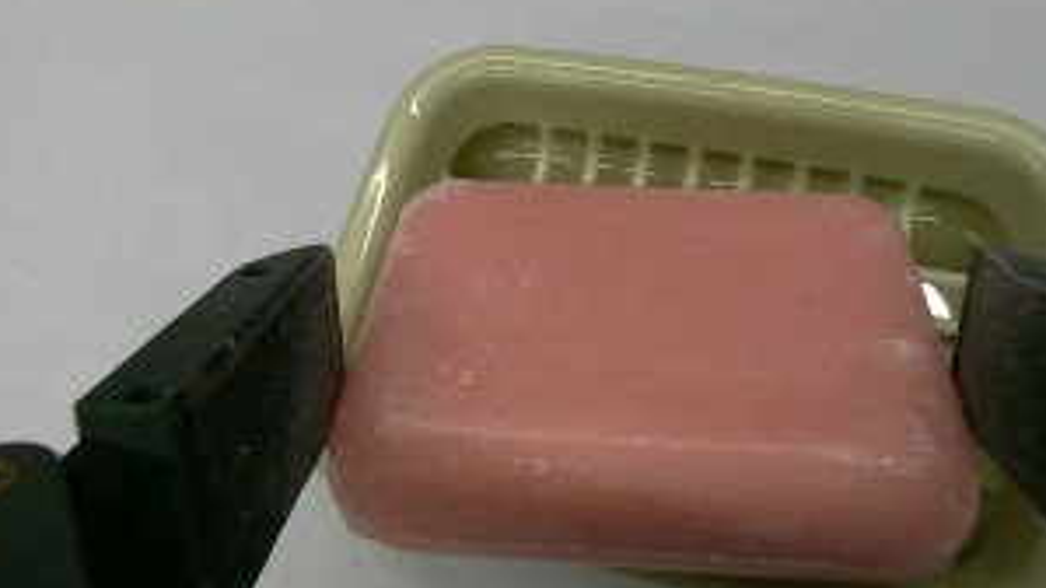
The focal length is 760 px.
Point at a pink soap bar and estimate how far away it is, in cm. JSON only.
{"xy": [655, 372], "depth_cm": 8.0}
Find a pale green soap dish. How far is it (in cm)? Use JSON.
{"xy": [718, 85], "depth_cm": 13.4}
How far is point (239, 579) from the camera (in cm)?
7.0
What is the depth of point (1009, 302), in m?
0.085
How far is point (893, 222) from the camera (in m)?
0.095
